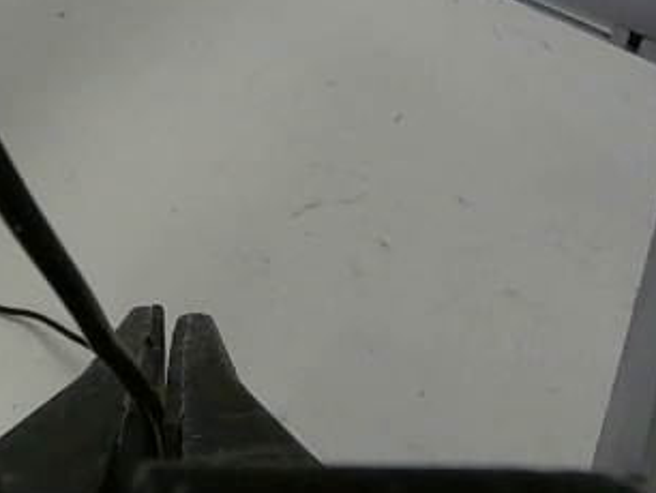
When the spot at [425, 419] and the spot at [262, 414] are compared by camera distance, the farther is the spot at [425, 419].
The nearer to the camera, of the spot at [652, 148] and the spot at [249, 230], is the spot at [249, 230].
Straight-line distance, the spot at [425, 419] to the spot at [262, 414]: 9.0 inches.
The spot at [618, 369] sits 14.2 inches from the camera.
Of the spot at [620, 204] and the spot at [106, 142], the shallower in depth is the spot at [106, 142].
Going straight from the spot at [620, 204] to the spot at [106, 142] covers 9.7 inches.
